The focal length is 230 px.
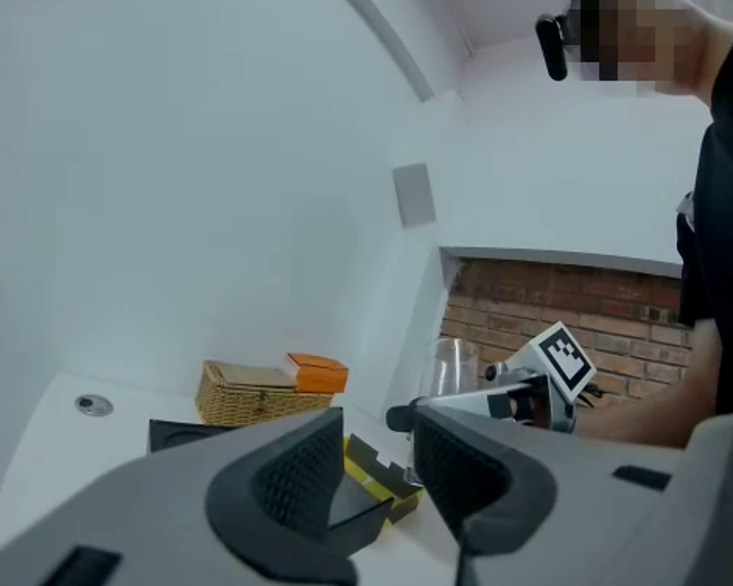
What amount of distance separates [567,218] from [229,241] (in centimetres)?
92.9

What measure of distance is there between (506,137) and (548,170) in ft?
0.869

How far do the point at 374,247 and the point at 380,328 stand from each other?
0.917 ft

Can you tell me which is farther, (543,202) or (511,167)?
(511,167)

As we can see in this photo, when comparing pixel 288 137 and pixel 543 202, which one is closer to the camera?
pixel 288 137

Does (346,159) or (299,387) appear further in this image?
(346,159)

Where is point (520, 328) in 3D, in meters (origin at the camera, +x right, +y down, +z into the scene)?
(0.515, 0.118, 0.689)

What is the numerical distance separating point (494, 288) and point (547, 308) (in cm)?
20.1

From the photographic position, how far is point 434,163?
75.0 centimetres

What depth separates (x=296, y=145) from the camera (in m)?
0.548

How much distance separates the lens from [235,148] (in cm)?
44.5

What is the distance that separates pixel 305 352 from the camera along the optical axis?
0.643 meters

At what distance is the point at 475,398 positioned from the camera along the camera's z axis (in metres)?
0.152

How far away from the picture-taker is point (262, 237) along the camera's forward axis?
527 millimetres

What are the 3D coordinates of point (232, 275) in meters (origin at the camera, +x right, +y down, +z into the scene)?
(-0.298, -0.039, 0.488)

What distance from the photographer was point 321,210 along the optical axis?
2.077 ft

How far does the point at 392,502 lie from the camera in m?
0.233

